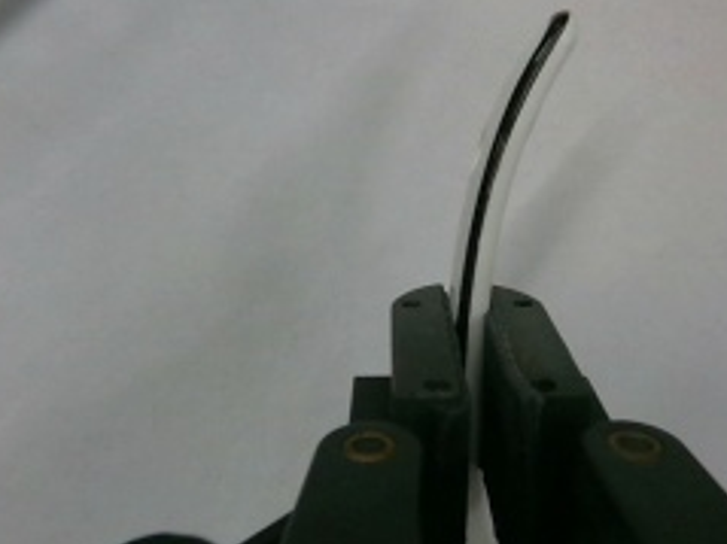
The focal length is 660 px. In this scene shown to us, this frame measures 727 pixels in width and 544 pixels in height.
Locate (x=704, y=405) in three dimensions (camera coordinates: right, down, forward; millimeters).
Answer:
(74, 29, 136)

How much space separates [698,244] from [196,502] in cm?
12.1

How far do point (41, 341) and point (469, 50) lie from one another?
0.366 feet

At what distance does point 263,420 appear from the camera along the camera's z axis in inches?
5.32

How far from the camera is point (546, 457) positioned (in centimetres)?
6.6

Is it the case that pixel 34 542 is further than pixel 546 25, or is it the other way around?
pixel 546 25

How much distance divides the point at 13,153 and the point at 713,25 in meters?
0.16

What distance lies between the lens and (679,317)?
0.14 meters

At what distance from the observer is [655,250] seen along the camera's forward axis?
143 millimetres

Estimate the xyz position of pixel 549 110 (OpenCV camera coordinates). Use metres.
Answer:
(0.042, -0.037, 0.149)

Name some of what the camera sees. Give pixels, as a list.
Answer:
- thin white plastic spoon (506, 144)

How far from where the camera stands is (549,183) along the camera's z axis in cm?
14.5

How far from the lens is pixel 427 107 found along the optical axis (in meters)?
0.15

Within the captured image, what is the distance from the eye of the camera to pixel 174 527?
5.16 inches

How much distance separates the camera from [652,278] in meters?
0.14

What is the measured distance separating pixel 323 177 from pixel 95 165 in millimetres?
48
